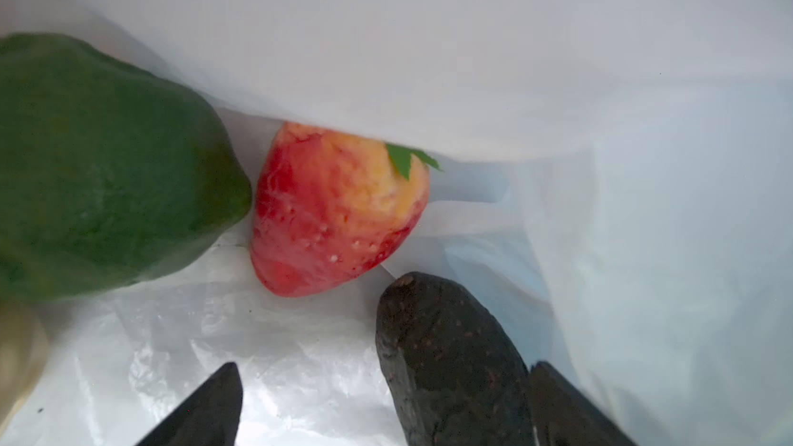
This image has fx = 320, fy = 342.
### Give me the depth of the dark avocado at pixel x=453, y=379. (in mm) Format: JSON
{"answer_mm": 108}

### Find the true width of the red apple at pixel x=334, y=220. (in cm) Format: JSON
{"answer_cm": 5.2}

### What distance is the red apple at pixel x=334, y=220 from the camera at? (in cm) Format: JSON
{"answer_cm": 10.0}

